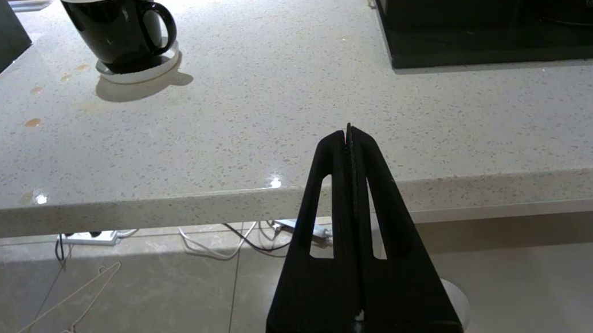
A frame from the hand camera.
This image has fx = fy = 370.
[INFO] camera-to-black tray @ [509, 43] distance: 413 mm.
[INFO] depth of the white coaster @ [137, 68]: 416 mm.
[INFO] the spot at [125, 137] camera distance: 346 mm.
